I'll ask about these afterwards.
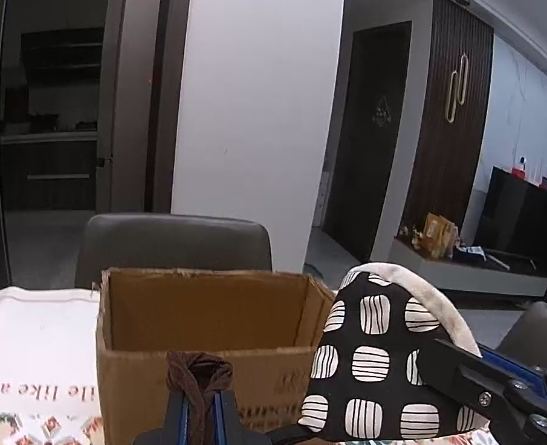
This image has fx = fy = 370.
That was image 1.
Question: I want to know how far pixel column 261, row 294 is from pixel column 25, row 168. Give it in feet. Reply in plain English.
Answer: I get 10.5 ft.

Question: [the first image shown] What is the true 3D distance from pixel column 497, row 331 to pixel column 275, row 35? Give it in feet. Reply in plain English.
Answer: Around 8.2 ft.

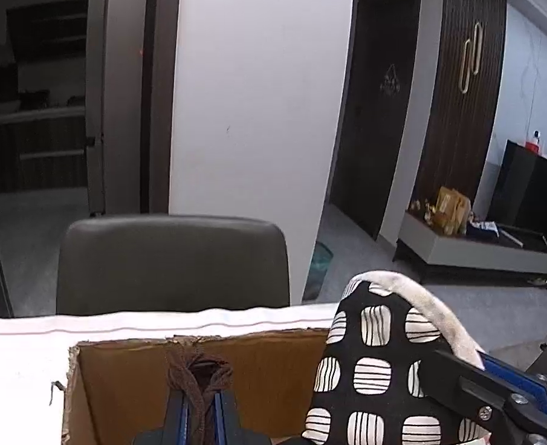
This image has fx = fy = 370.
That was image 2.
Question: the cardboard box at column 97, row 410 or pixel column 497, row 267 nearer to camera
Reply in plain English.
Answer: It's the cardboard box at column 97, row 410.

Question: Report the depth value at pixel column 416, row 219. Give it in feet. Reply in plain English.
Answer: It's roughly 7.8 ft from the lens.

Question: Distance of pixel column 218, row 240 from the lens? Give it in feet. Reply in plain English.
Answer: Looks like 1.9 ft.

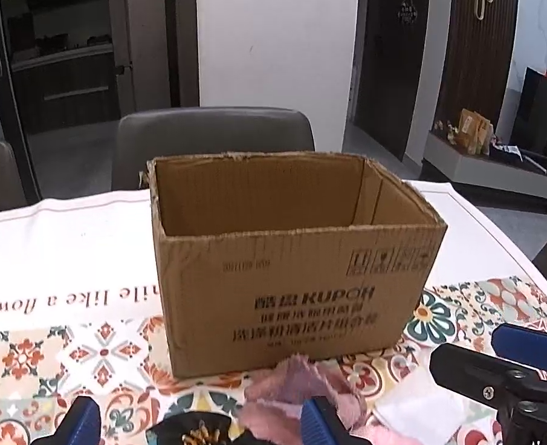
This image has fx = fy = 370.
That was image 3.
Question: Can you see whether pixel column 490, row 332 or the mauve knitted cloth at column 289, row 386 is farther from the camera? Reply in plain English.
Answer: The more distant is pixel column 490, row 332.

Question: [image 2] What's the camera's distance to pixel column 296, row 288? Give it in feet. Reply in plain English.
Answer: Pixel column 296, row 288 sits about 5.2 ft away.

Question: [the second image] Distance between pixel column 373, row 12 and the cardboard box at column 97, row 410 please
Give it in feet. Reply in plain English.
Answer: It comes to 11.4 ft.

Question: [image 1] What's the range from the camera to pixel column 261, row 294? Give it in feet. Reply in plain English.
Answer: 1.3 ft or so.

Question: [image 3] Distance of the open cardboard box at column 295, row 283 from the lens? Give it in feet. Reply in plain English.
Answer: The open cardboard box at column 295, row 283 sits about 0.9 ft away.

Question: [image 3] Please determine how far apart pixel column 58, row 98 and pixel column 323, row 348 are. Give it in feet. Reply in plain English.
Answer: I get 10.8 ft.

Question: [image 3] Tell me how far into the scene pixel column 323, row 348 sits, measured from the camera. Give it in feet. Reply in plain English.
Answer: The camera is 1.1 ft from pixel column 323, row 348.

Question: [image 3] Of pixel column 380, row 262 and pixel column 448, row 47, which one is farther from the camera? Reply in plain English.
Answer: I think pixel column 448, row 47.

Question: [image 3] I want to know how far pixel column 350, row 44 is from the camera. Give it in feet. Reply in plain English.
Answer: Close to 4.3 ft.

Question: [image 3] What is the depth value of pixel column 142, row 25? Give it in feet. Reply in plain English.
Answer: It's roughly 4.1 ft from the lens.

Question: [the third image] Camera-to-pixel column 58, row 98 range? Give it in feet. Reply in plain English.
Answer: 9.0 ft or so.

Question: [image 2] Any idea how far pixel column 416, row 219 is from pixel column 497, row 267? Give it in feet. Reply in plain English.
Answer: Around 2.8 ft, point to point.

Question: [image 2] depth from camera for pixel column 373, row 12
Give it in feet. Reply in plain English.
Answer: Roughly 9.4 ft.

